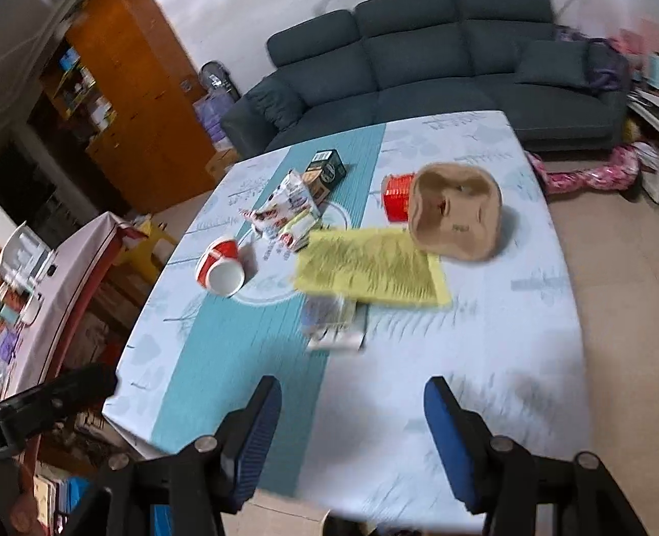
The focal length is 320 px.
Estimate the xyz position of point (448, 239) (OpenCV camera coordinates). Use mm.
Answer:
(129, -33, 327)

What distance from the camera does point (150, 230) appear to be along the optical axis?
1394 millimetres

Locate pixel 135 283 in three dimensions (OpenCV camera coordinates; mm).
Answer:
(-940, 52, 1304)

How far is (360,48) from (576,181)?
1.349 metres

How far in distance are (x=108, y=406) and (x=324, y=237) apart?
0.447 meters

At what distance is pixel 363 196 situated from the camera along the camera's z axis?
1.494 ft

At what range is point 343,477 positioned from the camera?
0.219 meters

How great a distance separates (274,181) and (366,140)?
19.7cm

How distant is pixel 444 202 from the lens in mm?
338

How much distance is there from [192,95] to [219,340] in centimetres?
222.1

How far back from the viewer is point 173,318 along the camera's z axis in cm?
45.1

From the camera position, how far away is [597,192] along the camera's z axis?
3.297 ft

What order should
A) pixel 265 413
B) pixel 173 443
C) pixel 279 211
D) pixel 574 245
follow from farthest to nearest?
pixel 574 245, pixel 279 211, pixel 173 443, pixel 265 413

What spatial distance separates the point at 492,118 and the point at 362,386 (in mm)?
529

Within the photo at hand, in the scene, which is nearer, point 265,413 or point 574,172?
point 265,413

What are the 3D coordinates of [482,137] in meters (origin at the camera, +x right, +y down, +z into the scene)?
(0.252, -0.228, 0.455)

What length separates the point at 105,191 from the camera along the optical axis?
3.131 metres

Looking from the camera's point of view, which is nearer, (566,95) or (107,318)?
(566,95)

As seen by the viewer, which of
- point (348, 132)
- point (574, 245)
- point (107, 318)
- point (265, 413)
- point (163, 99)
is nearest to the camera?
point (265, 413)

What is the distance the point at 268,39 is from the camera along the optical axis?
156.1cm

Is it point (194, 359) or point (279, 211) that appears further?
point (279, 211)

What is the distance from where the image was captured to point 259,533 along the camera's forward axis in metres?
0.716

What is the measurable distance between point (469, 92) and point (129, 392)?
1635 millimetres
